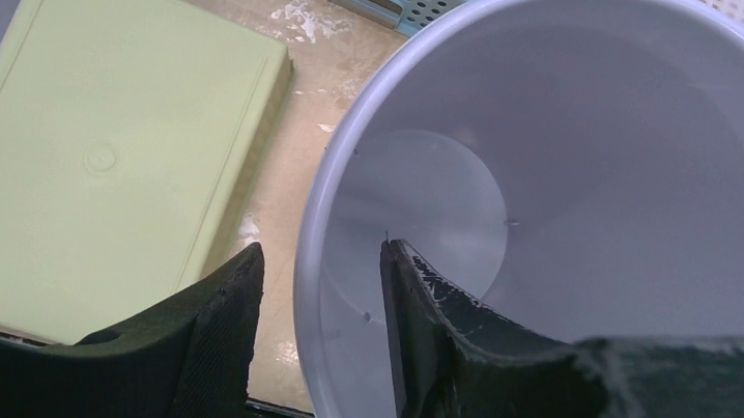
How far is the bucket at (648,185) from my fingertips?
approximately 23.1 cm
